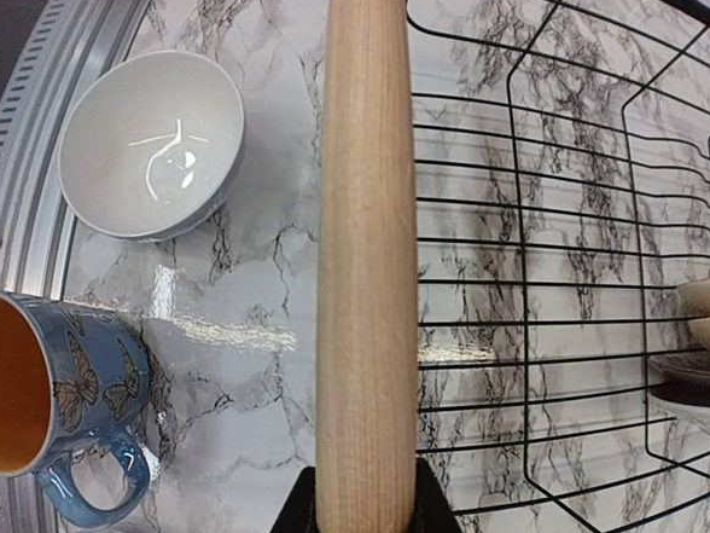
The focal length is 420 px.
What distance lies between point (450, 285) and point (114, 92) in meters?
0.255

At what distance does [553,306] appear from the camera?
28.3 cm

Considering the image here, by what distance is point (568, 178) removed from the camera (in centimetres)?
30.3

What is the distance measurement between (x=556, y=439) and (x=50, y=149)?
44.9 cm

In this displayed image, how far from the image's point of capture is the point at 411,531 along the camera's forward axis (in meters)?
0.067

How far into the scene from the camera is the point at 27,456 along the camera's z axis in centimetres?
14.5

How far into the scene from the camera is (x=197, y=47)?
28.7cm

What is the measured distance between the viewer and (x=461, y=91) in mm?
304

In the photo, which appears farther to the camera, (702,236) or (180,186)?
(702,236)

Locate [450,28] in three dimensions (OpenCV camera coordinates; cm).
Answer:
(8.4, -20.7, 31.6)

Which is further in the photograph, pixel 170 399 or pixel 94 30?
pixel 94 30

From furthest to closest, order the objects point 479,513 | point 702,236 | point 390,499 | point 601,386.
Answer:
point 702,236
point 601,386
point 479,513
point 390,499

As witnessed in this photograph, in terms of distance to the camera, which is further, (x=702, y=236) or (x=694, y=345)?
(x=702, y=236)

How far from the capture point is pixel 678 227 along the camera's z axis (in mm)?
312

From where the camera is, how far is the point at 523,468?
0.855 feet

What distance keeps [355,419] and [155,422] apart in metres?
0.231

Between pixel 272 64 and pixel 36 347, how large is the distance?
262 millimetres

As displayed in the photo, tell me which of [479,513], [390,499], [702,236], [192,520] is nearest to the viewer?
[390,499]

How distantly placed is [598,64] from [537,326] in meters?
0.274

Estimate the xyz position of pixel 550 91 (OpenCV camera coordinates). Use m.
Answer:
(0.171, -0.154, 0.317)

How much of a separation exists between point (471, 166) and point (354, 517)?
27.2 cm

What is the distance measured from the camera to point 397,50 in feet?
0.256

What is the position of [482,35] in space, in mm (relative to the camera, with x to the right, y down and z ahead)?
(113, -204, 319)
